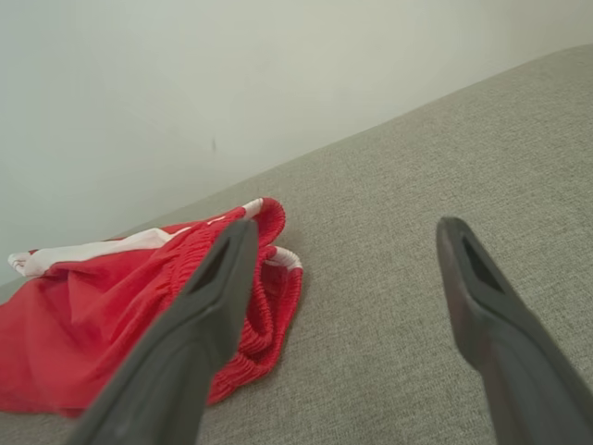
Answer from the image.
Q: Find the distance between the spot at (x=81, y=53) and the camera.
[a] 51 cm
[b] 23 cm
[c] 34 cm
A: a
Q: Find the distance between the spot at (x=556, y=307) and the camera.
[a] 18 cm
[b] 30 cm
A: a
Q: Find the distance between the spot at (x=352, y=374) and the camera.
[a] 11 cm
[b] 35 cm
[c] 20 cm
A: c
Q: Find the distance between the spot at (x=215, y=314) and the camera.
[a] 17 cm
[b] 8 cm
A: b
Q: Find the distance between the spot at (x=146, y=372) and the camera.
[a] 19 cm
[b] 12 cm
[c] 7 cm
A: c
